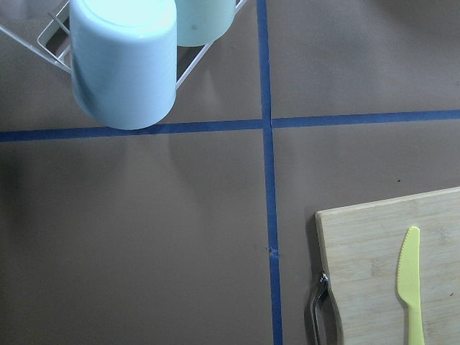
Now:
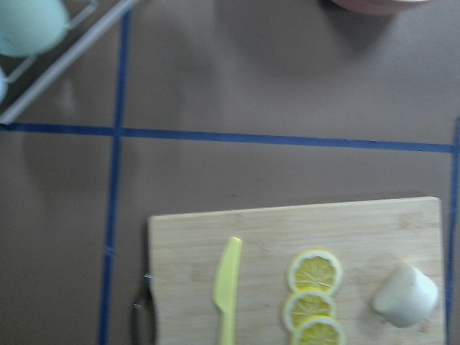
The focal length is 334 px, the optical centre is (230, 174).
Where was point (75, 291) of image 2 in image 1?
[243, 301]
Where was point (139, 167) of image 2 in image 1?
[295, 158]
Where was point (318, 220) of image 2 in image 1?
out of view
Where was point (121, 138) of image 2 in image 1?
[272, 130]
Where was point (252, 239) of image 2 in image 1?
[431, 225]
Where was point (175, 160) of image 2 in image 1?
[333, 147]
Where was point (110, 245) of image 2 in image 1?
[274, 246]
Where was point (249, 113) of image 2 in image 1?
[408, 86]
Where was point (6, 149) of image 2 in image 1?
[150, 155]
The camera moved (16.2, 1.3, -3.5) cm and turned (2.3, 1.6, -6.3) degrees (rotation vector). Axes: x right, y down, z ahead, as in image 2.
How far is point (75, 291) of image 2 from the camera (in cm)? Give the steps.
Match in image 1: (243, 301)
Lens distortion: small
Corrected for the turn = (243, 301) rotated by (-2.3, -1.6, 6.3) degrees = (219, 317)
Shift in x = 219 − 75 = 144 px
Pixels from centre = 219 − 230 = -11 px
Depth = (focal length × move right − pixels from centre × move ahead) ÷ shift = (334 × 16.2 − (-11) × (-3.5)) ÷ 144 = (5410.8 − 38.5) ÷ 144 = 5372.3 ÷ 144 = 37.3 cm
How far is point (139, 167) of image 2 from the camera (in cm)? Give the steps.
Match in image 1: (295, 158)
Lens distortion: small
Corrected for the turn = (295, 158) rotated by (-2.3, -1.6, 6.3) degrees = (286, 178)
Shift in x = 286 − 139 = 147 px
Pixels from centre = 286 − 230 = 56 px
Depth = (focal length × move right − pixels from centre × move ahead) ÷ shift = (334 × 16.2 − 56 × (-3.5)) ÷ 147 = (5410.8 − (-196)) ÷ 147 = 5606.8 ÷ 147 = 38.1 cm
